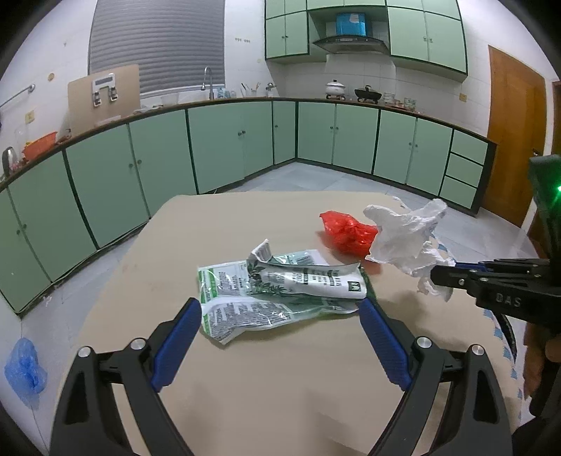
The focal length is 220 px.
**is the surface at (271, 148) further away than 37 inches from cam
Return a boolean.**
true

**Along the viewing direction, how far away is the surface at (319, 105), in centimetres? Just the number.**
193.1

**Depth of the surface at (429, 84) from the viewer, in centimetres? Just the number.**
144.7

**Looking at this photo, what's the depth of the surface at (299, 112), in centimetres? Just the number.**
210.0

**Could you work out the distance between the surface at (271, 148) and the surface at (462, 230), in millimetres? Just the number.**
1925

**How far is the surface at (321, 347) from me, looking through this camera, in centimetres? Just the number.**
18.9

